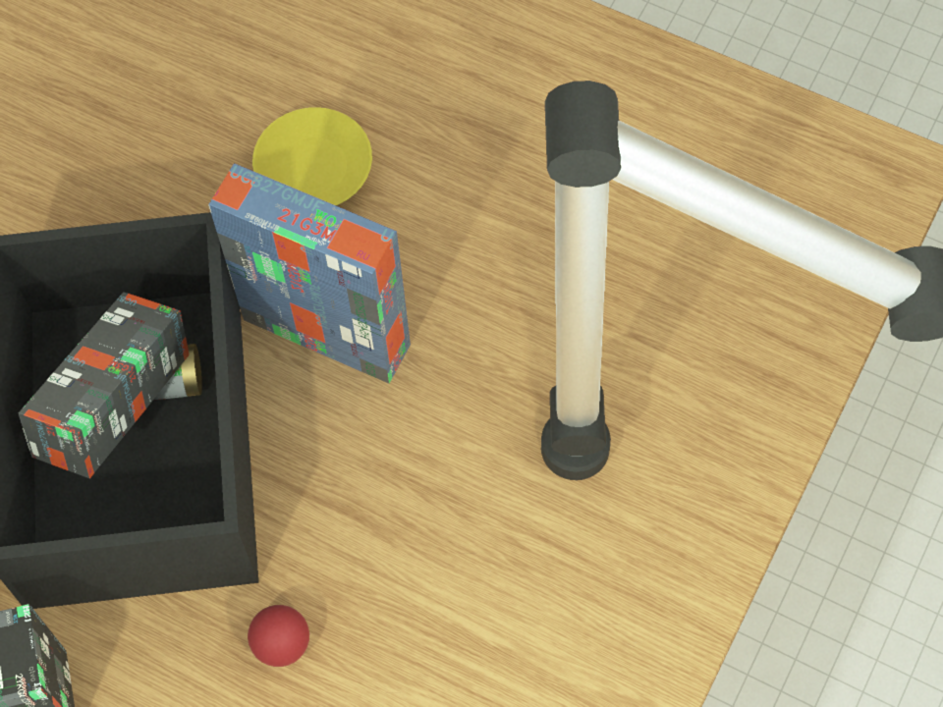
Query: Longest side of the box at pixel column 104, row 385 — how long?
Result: Estimated 0.22 meters.
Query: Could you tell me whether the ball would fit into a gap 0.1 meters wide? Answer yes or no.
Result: Yes.
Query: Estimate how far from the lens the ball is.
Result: About 1.98 meters.
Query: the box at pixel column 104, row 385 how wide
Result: It measures about 0.10 meters.
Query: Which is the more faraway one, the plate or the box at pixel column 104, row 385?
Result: The plate, it's more distant.
